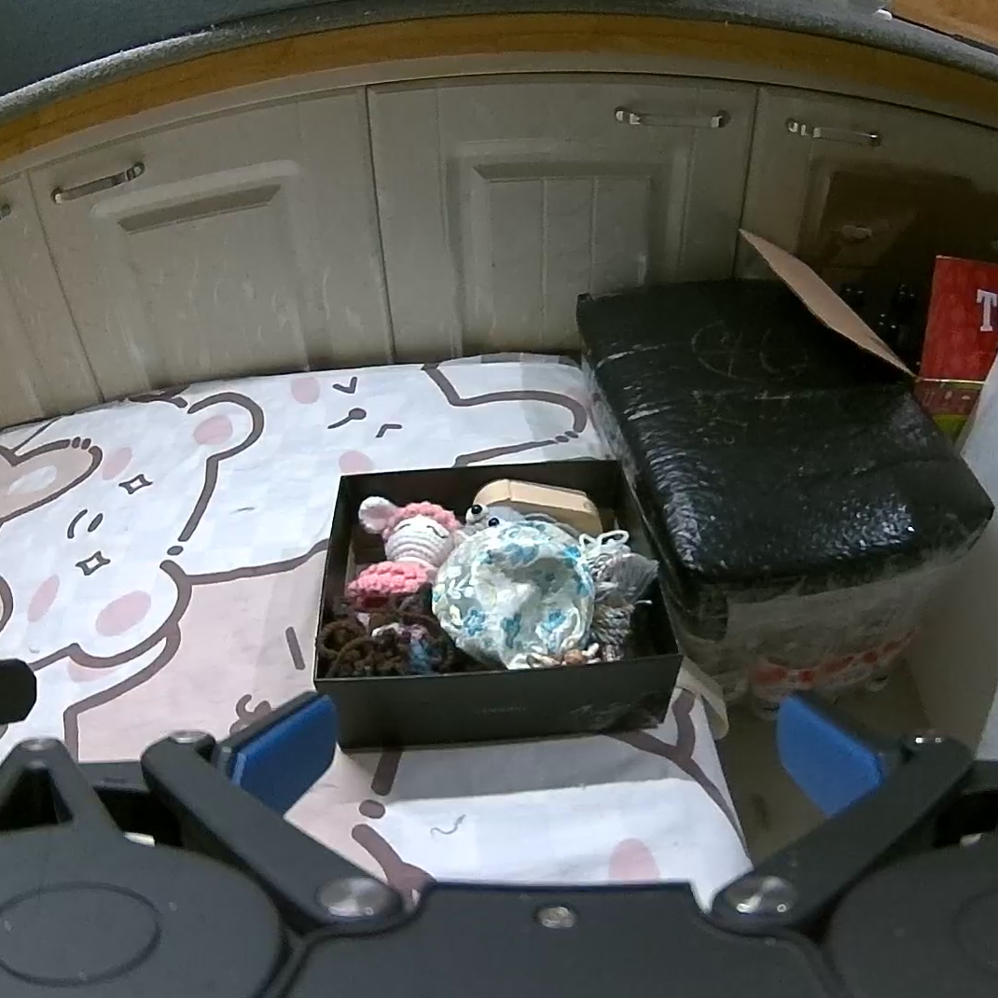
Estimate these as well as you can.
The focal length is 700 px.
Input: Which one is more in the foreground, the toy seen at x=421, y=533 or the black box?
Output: black box
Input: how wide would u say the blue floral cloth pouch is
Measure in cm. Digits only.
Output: 9.1
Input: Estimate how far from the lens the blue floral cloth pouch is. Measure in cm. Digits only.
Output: 39.4
